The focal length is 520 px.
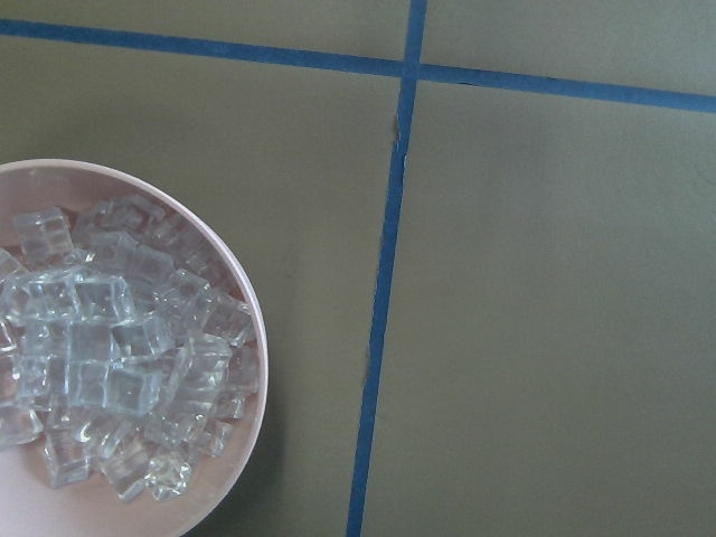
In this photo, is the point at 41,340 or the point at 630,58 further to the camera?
the point at 630,58

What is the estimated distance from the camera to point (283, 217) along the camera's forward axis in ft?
1.104

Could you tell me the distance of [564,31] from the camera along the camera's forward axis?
1.057ft

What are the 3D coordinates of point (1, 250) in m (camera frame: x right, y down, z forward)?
(-0.205, -0.010, 0.296)

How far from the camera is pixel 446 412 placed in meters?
0.344

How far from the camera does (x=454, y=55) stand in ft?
1.068

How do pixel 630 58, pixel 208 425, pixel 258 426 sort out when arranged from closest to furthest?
pixel 258 426, pixel 208 425, pixel 630 58

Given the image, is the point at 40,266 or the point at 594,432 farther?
the point at 594,432

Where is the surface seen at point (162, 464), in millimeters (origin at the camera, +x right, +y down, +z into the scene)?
(-112, 113, 296)

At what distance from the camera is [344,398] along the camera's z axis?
1.132 ft

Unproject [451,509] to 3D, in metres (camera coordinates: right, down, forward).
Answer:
(0.062, 0.164, 0.349)

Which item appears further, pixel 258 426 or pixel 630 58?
pixel 630 58

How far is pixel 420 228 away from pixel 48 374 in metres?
0.238

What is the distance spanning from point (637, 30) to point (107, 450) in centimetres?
40.9

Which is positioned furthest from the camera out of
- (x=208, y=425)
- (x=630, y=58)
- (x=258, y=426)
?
(x=630, y=58)

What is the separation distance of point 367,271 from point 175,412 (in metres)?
0.142

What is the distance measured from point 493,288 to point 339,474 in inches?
6.40

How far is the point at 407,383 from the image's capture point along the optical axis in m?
0.343

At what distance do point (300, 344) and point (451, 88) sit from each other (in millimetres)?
191

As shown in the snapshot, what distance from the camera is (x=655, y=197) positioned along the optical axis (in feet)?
1.080

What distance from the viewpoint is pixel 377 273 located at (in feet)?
1.109

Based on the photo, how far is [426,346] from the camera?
0.341 m

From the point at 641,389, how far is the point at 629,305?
5.7 centimetres
